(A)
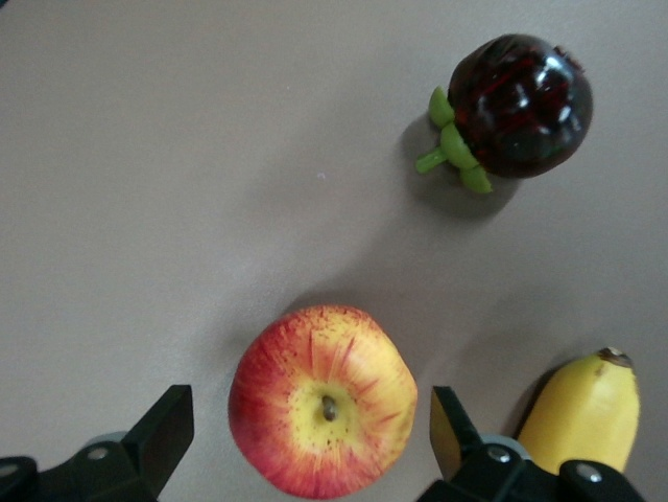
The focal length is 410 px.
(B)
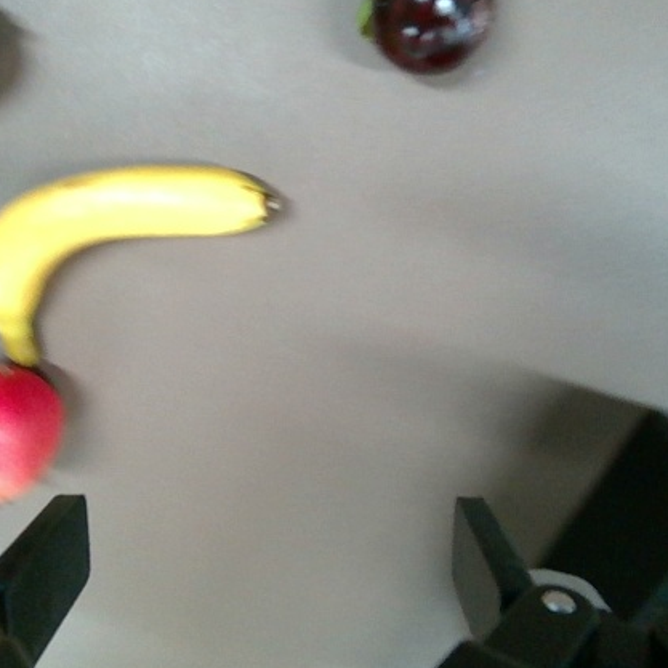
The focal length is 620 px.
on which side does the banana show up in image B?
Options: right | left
left
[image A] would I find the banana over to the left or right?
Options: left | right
right
